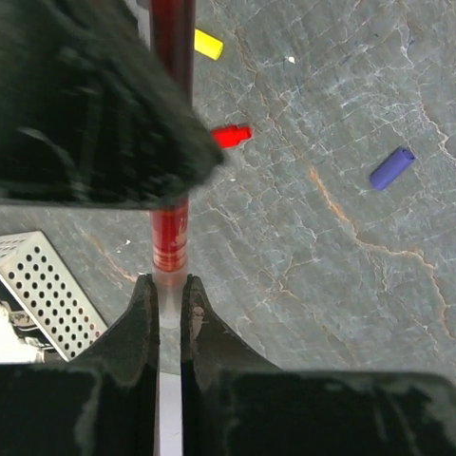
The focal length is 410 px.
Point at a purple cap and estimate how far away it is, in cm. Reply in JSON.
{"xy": [399, 161], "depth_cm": 26.8}
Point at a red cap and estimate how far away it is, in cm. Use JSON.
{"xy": [229, 135], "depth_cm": 30.8}
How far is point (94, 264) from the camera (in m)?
0.504
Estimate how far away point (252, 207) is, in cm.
35.0
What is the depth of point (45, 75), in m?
0.048
